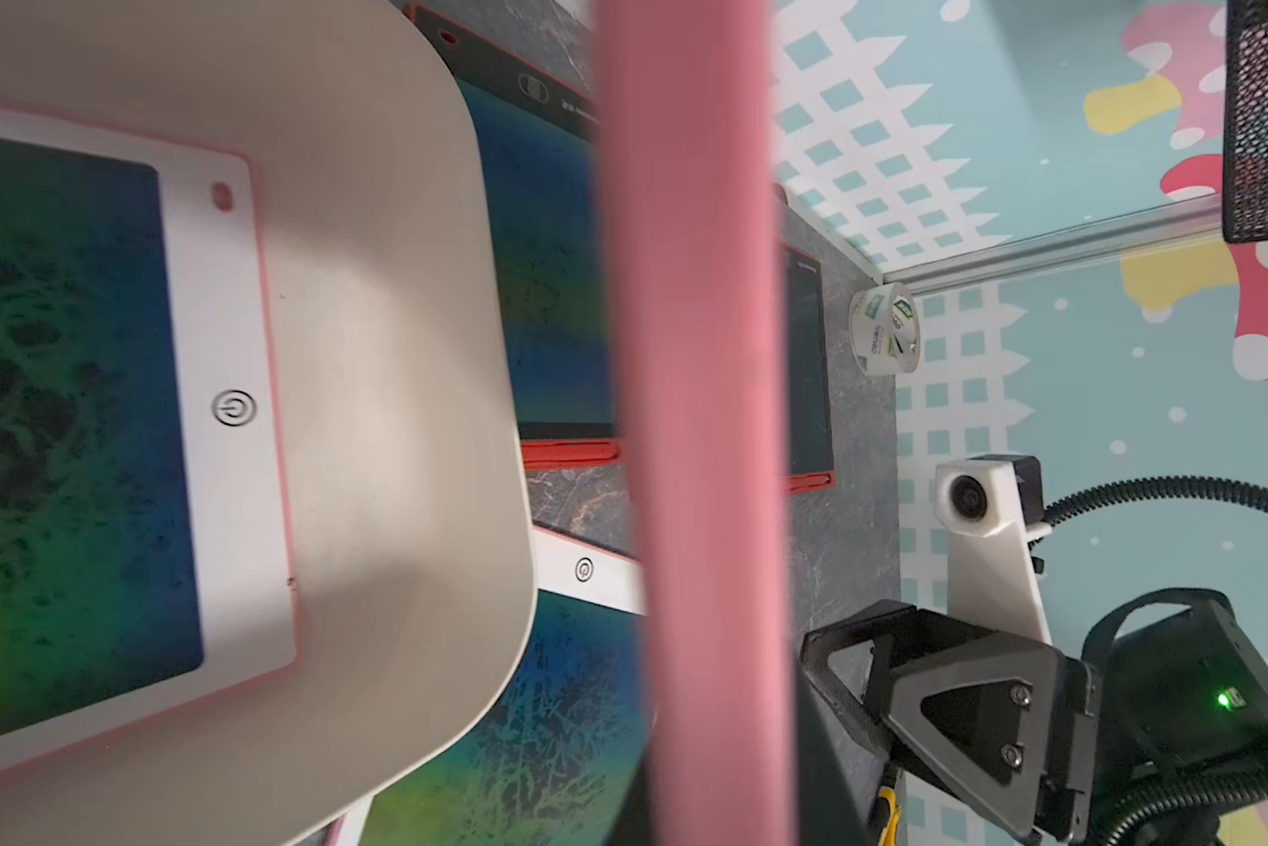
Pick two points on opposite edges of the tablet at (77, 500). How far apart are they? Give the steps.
Actual size ~ 18.8 cm
Endpoints: (77, 124), (77, 741)
Apparent size = 741 - 124 = 617 px
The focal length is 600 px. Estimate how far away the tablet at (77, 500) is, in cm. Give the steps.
Distance = focal length * actual size / apparent size = 600 * 18.8 / 617 = 18.3 cm
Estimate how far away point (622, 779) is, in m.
0.063
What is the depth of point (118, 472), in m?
0.199
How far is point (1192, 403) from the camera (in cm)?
64.6
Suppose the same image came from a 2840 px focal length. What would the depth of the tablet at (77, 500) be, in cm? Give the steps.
Distance = focal length * actual size / apparent size = 2840 * 18.8 / 617 = 86.5 cm
